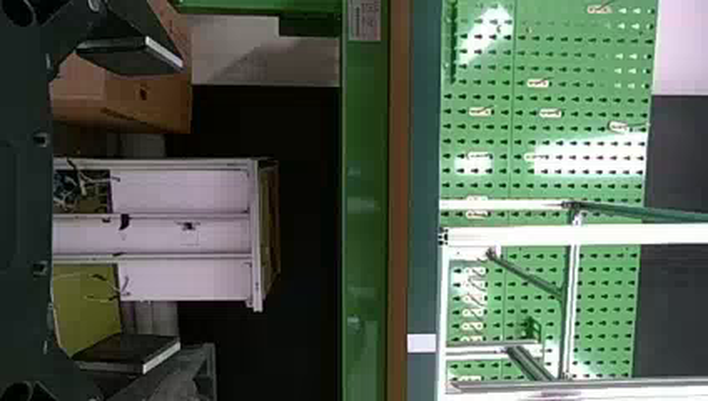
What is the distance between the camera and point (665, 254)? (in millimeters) roughly 1375mm
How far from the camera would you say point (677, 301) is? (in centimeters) roughly 140cm
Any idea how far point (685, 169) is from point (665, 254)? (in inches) roughly 13in
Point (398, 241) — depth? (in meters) roughly 0.44m
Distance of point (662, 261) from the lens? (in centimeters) roughly 138cm
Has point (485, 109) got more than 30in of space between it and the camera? yes
